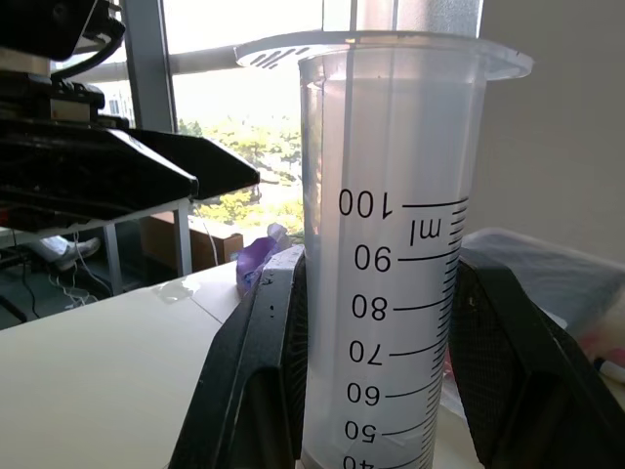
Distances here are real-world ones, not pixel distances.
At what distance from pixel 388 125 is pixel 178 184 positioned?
0.08m

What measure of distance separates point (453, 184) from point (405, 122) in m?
0.01

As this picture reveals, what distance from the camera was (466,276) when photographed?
0.08 m

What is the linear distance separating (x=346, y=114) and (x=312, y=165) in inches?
0.46

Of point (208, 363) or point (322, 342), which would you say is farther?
point (322, 342)

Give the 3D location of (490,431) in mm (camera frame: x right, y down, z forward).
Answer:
(32, 34, 67)

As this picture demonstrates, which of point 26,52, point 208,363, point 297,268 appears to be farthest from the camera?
point 26,52

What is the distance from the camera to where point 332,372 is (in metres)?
0.09

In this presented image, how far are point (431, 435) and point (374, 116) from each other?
0.242 feet

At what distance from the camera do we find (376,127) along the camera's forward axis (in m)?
0.07

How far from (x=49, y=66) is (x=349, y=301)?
14.9cm

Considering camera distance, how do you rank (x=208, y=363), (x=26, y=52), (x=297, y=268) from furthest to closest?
(x=26, y=52) → (x=297, y=268) → (x=208, y=363)

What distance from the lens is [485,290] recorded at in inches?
2.79

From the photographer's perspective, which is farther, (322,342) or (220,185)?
(220,185)

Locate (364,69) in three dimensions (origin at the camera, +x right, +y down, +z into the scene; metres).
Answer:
(0.009, -0.028, 0.065)

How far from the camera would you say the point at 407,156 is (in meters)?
0.07

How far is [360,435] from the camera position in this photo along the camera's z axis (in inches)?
3.35

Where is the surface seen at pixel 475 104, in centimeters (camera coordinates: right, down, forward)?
(3.0, -2.4, 6.9)

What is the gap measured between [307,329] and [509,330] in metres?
0.04

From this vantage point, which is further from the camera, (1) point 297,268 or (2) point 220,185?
(2) point 220,185

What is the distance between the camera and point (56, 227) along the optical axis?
0.428 ft

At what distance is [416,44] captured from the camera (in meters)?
0.06

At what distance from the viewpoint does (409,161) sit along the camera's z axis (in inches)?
2.65
